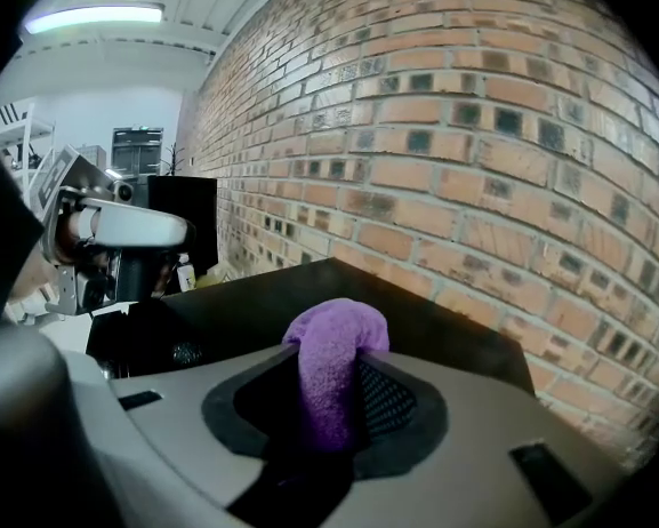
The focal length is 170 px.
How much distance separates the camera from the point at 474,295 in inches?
9.17

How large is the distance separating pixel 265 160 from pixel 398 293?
1.927 ft

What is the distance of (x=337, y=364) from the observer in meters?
0.088

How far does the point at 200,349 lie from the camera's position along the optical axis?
0.121 m

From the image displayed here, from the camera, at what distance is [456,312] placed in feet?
0.831

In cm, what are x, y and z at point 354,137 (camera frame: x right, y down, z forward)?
(5.4, -26.3, 30.7)

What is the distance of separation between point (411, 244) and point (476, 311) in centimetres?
16.2

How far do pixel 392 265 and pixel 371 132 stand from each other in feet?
0.879

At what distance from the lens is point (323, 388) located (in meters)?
0.083

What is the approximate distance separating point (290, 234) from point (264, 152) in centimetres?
32.8

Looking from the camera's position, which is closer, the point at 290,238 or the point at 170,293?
the point at 290,238

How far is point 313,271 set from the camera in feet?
0.993

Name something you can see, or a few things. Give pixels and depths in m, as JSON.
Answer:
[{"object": "purple cloth", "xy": [335, 349], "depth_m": 0.091}]

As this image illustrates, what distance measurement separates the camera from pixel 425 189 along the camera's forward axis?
0.252 meters

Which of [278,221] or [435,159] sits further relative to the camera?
[278,221]

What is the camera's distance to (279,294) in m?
0.222

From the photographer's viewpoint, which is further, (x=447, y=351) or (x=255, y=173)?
(x=255, y=173)

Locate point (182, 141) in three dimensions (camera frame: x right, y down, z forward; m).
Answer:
(-2.511, -2.081, 1.965)
